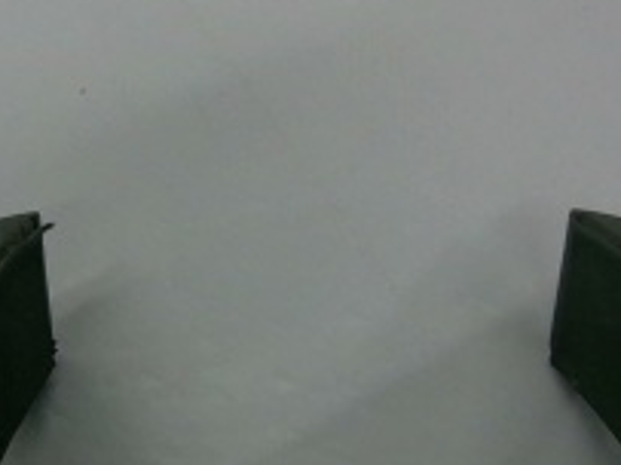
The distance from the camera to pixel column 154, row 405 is 98 millimetres.
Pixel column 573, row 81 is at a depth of 134 millimetres.
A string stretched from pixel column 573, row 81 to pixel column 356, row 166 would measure 49 millimetres.
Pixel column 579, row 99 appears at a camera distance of 132 millimetres.
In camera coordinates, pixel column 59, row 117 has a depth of 120 millimetres.
